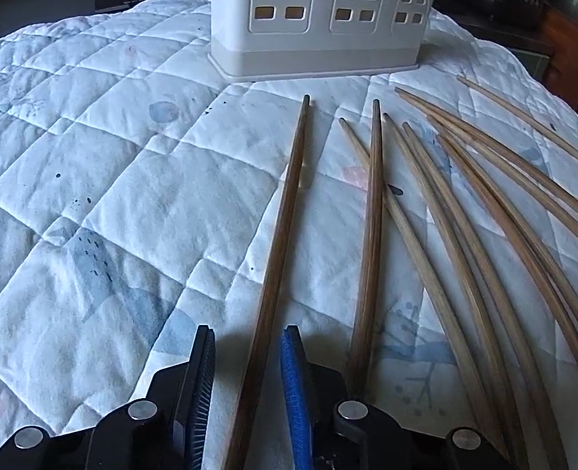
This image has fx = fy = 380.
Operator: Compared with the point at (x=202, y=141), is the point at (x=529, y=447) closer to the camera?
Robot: Yes.
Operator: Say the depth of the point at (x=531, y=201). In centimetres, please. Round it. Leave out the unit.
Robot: 22
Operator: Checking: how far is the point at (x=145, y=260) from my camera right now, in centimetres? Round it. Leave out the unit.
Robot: 15
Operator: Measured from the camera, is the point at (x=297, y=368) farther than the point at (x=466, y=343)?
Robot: No.
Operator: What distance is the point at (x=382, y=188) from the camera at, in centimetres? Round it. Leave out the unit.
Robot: 19
